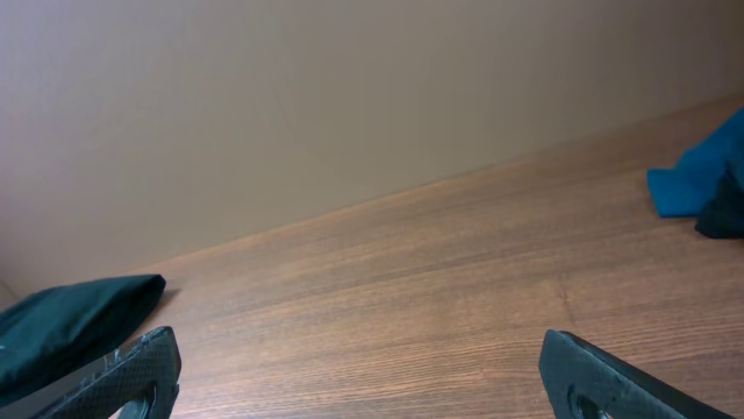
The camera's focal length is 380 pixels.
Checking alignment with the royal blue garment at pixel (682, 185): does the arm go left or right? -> right
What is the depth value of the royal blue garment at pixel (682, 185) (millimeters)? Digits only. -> 373
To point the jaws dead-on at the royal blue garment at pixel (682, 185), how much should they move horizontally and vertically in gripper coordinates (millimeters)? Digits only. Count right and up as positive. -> [313, -63]
